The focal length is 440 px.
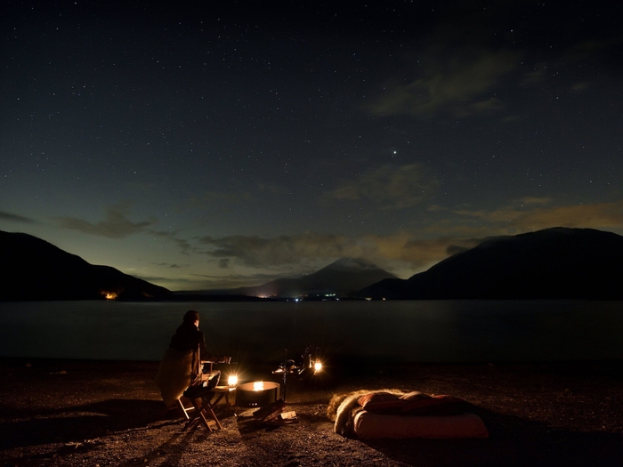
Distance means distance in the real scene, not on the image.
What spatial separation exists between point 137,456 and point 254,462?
1405 mm

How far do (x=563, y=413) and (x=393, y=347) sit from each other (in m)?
25.7

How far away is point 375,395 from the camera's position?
640cm

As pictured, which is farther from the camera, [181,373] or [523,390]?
[523,390]

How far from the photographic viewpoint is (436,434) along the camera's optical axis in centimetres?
562

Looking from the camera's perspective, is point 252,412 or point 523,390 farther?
point 523,390

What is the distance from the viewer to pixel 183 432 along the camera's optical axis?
604 cm

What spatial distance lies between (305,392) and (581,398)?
5301 millimetres

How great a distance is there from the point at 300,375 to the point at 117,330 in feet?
143

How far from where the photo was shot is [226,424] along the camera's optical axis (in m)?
6.46

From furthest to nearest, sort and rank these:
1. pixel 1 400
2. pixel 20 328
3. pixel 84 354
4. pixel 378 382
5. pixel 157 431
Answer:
pixel 20 328, pixel 84 354, pixel 378 382, pixel 1 400, pixel 157 431

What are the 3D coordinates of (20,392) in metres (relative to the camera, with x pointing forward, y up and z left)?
(8.95, -3.26, 5.97)

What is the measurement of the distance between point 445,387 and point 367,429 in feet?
14.7

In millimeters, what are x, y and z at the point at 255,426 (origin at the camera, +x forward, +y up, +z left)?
(6285, -2775, 799)

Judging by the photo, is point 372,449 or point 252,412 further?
point 252,412

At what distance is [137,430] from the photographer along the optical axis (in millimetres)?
6230

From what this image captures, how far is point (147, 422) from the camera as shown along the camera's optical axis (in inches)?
261

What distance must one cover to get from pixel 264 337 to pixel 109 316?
47963 millimetres

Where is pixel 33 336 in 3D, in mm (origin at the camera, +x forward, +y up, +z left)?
(39031, -9212, 24817)

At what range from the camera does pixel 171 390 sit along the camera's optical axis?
6.71m

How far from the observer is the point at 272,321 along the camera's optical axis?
70875 millimetres

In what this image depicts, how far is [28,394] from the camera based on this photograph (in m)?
8.77

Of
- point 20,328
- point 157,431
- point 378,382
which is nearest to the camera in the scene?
point 157,431
